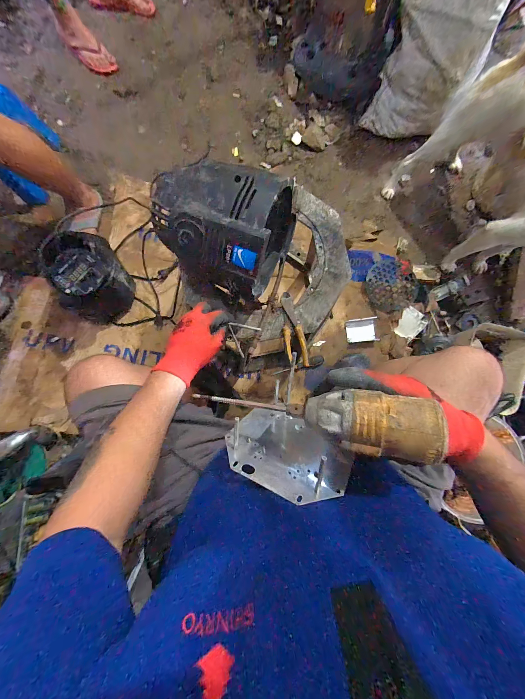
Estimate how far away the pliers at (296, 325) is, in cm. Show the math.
Edges: (283, 293), (309, 366)
Real size across the view ≈ 17.4 cm
Size in the image = sqrt((309 - 283)^2 + (366 - 293)^2) = 77 px
Focal length ≈ 260 px
Distance = focal length * real size / size in the image = 260 * 17.4 / 77 = 58.8 cm
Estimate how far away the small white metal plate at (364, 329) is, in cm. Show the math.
Edges: (345, 332), (376, 329)
Real size across the view ≈ 11.2 cm
Size in the image = sqrt((376 - 345)^2 + (332 - 329)^2) = 31 px
Distance = focal length * real size / size in the image = 260 * 11.2 / 31 = 93.9 cm
